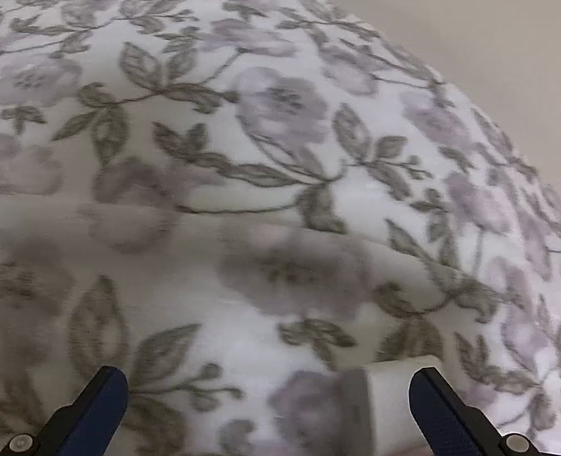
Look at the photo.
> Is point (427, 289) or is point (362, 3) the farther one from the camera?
point (362, 3)
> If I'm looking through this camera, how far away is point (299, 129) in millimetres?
204
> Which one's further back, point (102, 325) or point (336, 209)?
point (336, 209)
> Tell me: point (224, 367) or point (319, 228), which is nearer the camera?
point (224, 367)
